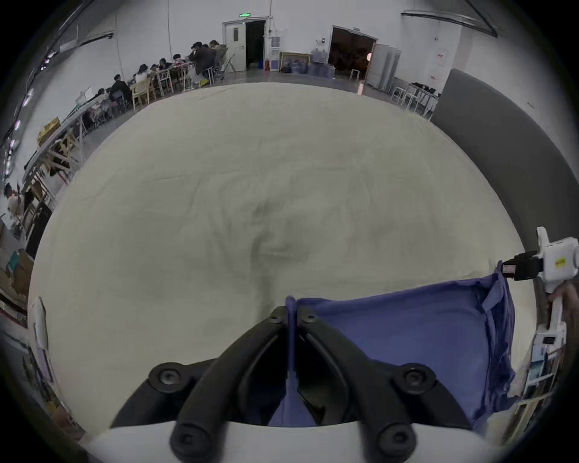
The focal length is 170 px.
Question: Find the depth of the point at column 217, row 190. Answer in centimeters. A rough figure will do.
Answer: The depth is 25 centimeters.

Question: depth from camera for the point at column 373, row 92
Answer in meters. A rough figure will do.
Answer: Estimated at 3.56 meters.

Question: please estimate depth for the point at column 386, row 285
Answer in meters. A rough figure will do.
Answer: Approximately 0.19 meters.

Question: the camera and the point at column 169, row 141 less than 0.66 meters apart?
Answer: Yes

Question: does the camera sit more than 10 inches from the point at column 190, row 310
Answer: No

